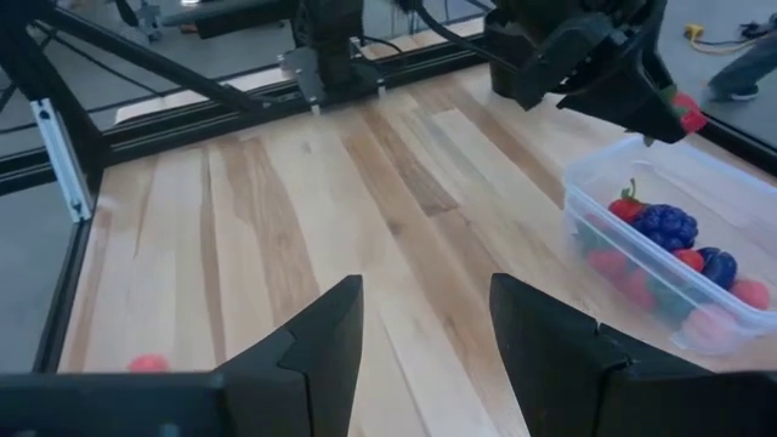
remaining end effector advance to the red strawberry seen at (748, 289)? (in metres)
0.171 metres

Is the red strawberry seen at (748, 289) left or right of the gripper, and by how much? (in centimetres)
right by 26.8 centimetres

